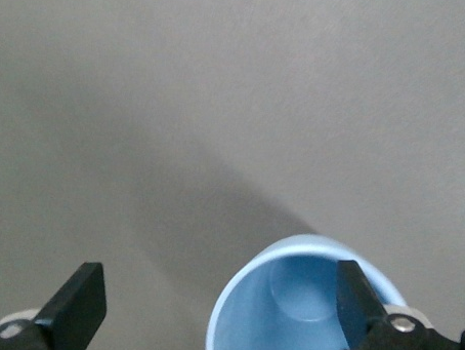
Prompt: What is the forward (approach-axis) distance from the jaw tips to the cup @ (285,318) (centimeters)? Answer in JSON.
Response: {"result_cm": 7.0}

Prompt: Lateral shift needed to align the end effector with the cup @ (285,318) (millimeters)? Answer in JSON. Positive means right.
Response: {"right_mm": 33}

